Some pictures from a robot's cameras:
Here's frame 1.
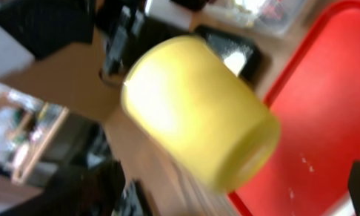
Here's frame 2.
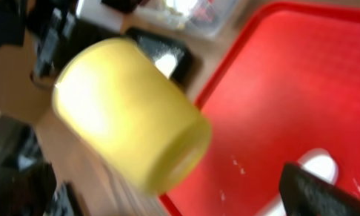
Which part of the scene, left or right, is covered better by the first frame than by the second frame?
left

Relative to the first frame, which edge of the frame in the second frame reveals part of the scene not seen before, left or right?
right

